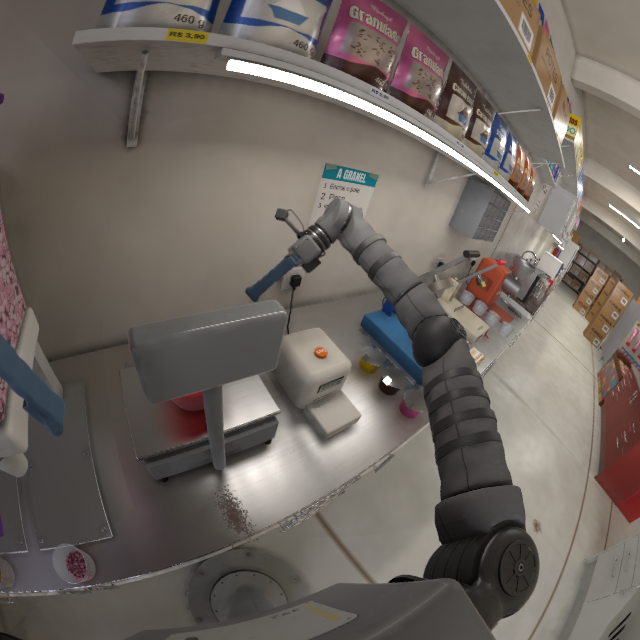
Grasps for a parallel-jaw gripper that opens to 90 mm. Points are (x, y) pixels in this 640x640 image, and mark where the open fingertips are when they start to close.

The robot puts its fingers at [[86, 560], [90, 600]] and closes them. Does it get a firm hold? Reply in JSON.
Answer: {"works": false, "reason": "finger_hits_object"}

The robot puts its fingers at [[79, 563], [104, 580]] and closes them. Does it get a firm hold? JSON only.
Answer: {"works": true}

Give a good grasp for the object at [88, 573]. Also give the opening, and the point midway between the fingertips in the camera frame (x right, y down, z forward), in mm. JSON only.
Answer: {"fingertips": [[89, 585], [90, 546]], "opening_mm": 86, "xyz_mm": [-422, 451, 227]}

